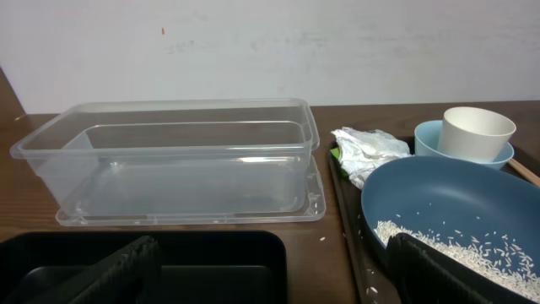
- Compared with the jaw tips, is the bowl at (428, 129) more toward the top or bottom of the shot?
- Top
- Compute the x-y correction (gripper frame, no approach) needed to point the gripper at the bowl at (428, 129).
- Right 9.2 in / down 3.1 in
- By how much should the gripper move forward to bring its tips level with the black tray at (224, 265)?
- About 4.8 in
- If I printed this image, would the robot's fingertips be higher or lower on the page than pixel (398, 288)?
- Higher
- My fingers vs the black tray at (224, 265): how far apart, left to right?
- Left 1.9 in
